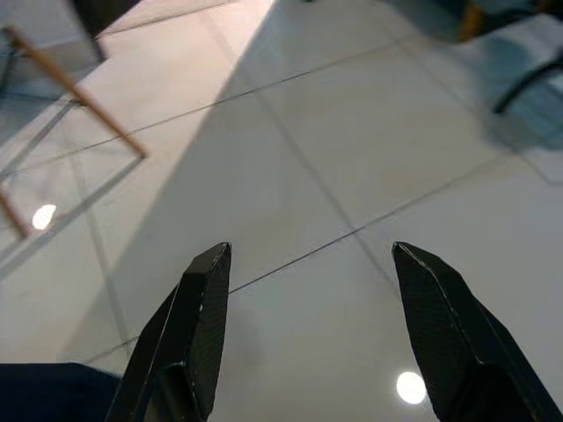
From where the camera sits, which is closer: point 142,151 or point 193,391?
point 193,391

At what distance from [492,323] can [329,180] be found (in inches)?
32.59

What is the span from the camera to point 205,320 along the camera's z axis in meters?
0.079

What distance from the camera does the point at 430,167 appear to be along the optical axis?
0.905 metres

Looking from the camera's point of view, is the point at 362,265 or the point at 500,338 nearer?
the point at 500,338

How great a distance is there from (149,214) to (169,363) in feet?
2.799

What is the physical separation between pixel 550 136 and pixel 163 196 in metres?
1.041

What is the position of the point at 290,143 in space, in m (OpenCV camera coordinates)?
(0.025, -0.169, 0.956)

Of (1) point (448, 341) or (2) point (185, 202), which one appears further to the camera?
(2) point (185, 202)

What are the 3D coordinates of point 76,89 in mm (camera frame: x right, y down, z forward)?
(-452, -257, 774)

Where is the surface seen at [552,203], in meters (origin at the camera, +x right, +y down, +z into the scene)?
(0.649, -0.006, 0.841)

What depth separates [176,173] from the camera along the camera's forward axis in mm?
918

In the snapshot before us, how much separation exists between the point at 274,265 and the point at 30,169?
0.711 meters

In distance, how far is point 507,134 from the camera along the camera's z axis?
95.9 centimetres

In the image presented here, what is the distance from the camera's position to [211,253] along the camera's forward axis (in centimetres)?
10.9

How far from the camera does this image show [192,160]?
93.7cm

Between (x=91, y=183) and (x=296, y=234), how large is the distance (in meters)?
0.546

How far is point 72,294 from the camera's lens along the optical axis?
780 millimetres

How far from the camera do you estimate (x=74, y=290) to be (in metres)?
0.783

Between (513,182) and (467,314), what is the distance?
96.5 centimetres

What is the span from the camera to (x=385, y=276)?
0.767m
